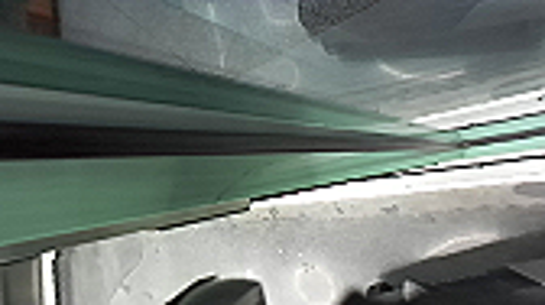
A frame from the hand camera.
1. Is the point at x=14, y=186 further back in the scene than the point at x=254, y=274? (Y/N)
N
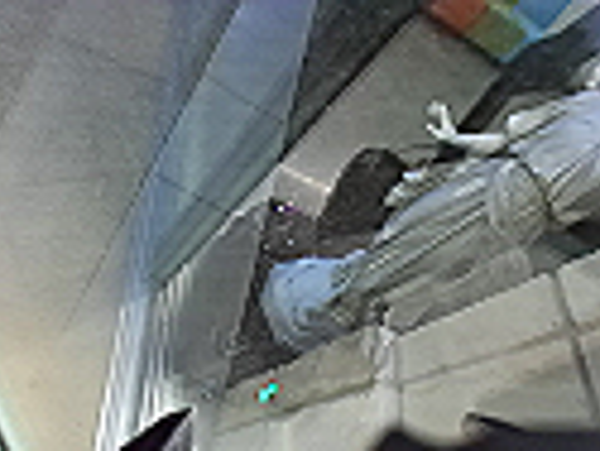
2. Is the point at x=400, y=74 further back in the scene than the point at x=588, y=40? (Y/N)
Y
